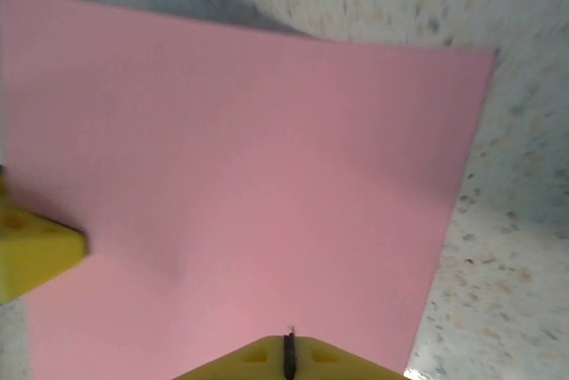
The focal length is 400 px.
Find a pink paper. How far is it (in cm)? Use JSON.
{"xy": [257, 181], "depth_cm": 17.1}
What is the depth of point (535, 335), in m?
0.13
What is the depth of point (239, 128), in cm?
16.7
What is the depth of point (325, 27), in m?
0.16
